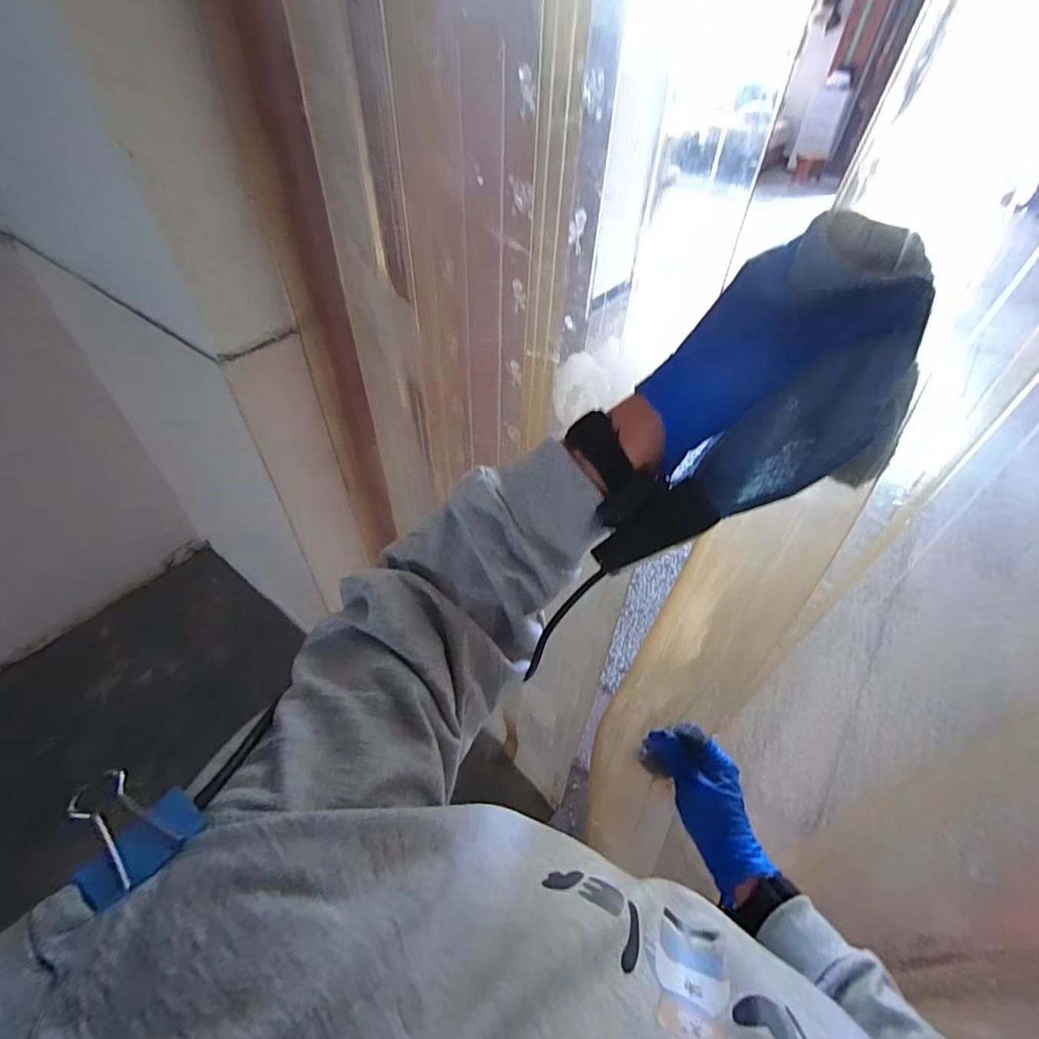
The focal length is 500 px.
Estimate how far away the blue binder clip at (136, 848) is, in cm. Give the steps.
Opposite edges: (72, 883), (188, 796)
True span ≈ 4.7 cm
Span in pixels = √((188 − 72)² + (883 − 796)²) = 145 px
Depth = focal length × true span / span in pixels = 500 × 4.7 / 145 = 16.2 cm
